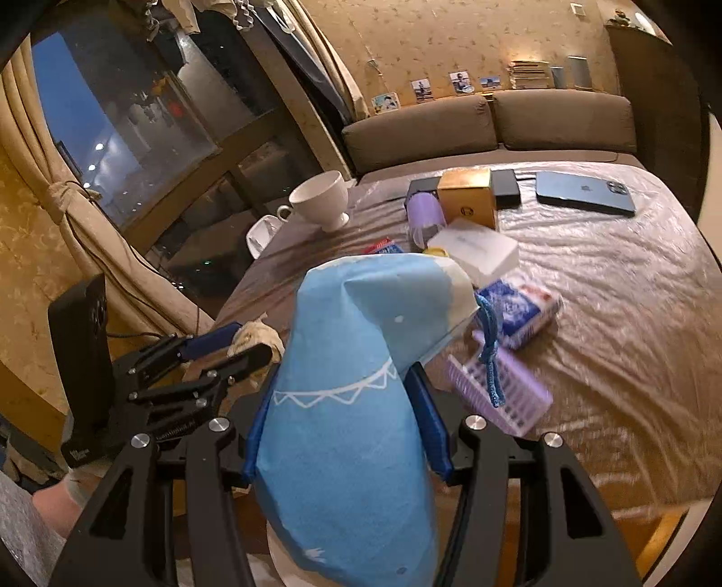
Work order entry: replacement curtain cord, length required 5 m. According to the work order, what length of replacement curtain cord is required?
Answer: The required length of replacement curtain cord is 5 m.
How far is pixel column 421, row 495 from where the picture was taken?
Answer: 6.8cm
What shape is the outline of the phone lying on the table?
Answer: Rectangle with rounded corners
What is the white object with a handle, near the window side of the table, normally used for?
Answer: It is normally used for drinking beverages such as tea or coffee.
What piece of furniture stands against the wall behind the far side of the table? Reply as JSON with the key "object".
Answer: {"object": "sofa"}
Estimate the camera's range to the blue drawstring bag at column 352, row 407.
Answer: 7.8cm
